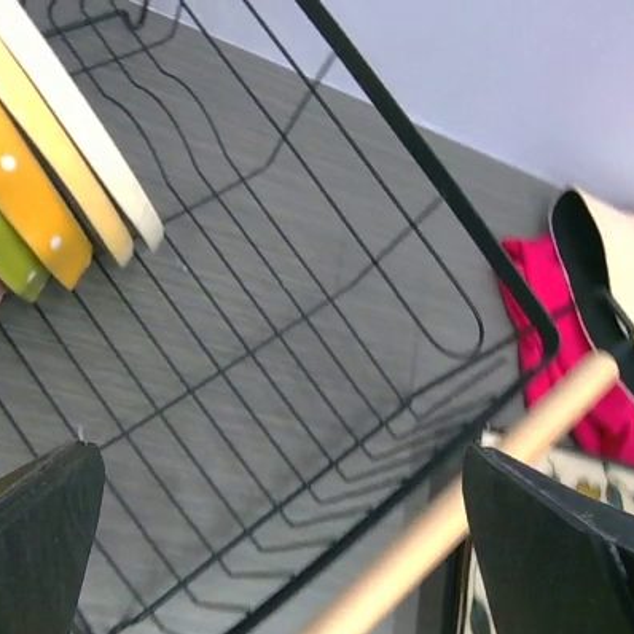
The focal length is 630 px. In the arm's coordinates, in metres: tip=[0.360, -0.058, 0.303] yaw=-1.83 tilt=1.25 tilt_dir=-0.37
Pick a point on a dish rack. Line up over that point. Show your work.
Dish rack: pixel (268, 381)
Where the gripper would land: (137, 559)
Gap right in the image ~ 0.084 m
Gap up in the image ~ 0.130 m
Image right, in the arm's axes = (cos(yaw), sin(yaw)) = (cos(-1.83), sin(-1.83)) = (-0.256, -0.967)
Image up, in the arm's axes = (-sin(yaw), cos(yaw)) = (0.967, -0.256)
Move = gap right * image right + gap up * image up = 0.084 * (-0.256, -0.967) + 0.130 * (0.967, -0.256) = (0.104, -0.115) m
New position = tip + move = (0.360, -0.058) + (0.104, -0.115) = (0.464, -0.173) m
Length of the move = sqrt(0.104**2 + (-0.115)**2) = 0.155 m
Lined up already (within 0.02 m)? 0.155 >= 0.02, so no
